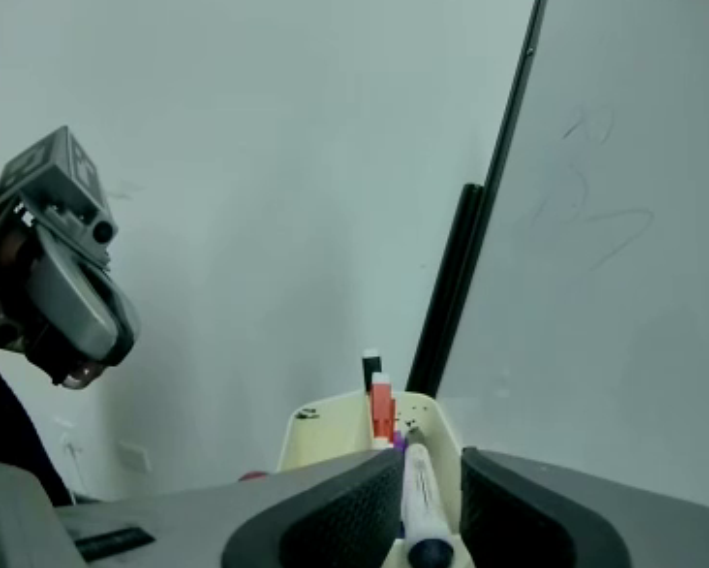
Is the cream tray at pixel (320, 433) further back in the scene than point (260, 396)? No
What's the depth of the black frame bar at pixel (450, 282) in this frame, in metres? Roughly 0.21 metres from the viewpoint.
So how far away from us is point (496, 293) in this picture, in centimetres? Close to 15 centimetres.
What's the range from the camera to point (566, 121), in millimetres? I'd estimate 113 millimetres.
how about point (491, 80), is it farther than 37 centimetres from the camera Yes
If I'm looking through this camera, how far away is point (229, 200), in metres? 0.61 metres from the camera.
